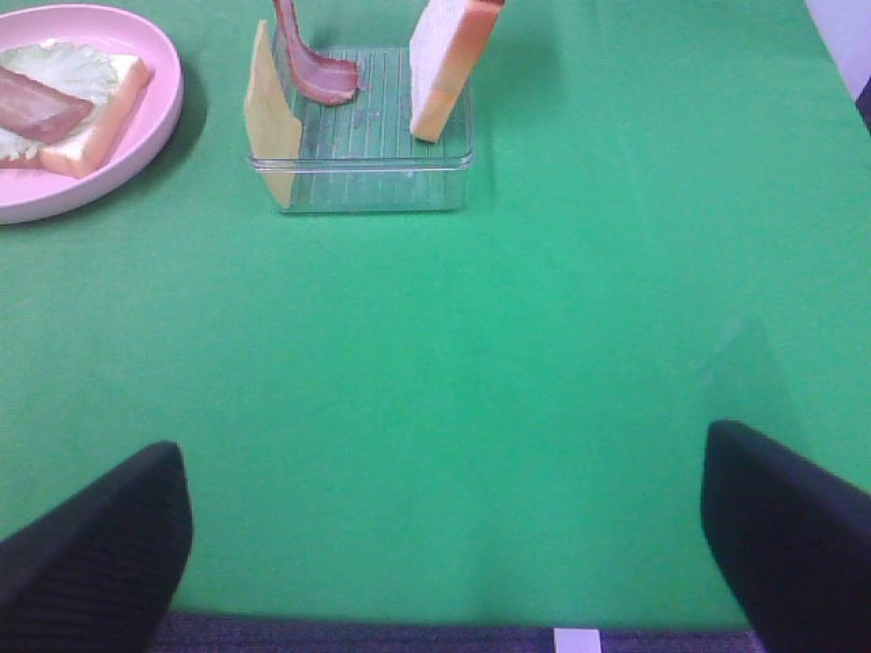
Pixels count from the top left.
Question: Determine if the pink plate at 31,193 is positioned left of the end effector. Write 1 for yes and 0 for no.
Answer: 1

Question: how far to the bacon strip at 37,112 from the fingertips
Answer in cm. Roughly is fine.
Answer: Close to 45 cm.

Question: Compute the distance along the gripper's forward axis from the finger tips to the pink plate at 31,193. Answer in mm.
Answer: Approximately 339 mm.

